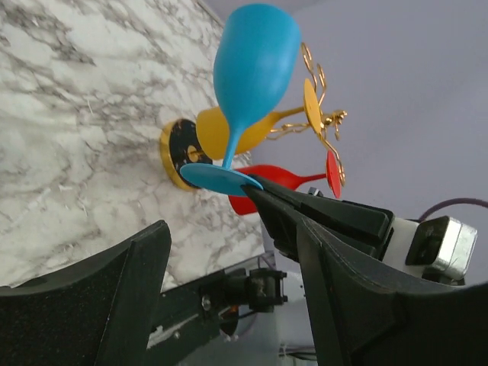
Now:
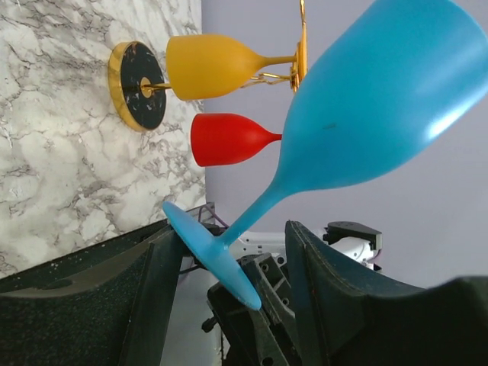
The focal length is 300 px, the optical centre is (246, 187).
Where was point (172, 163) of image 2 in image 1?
[225, 216]
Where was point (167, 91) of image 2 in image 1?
hidden
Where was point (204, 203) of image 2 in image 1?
[263, 252]
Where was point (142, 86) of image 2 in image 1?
[189, 153]
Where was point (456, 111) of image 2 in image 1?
moved
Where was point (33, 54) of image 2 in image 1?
[102, 144]
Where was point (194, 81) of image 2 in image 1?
[221, 142]
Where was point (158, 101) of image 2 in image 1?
hidden
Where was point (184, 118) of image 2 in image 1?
hidden
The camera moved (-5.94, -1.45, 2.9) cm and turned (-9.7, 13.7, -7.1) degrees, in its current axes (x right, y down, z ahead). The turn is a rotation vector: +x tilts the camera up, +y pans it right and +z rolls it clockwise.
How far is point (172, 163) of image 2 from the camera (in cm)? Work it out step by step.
Same point in image 1: (225, 216)
Lens distortion: small
With the camera's turn undone = (225, 216) rotated by (9.7, -13.7, 7.1) degrees = (150, 158)
Shift in x = 150 - 172 = -22 px
Pixels from centre = 150 - 246 = -96 px
Depth = (focal length * move right - pixels from centre * move ahead) / shift = (300 * (-5.94) - (-96) * 2.9) / (-22) = (-1782 - (-278.4)) / (-22) = -1503.6 / (-22) = 68.3 cm
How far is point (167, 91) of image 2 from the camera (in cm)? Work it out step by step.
Same point in image 1: hidden, so can't triangulate
Estimated depth ≈ 66.0 cm
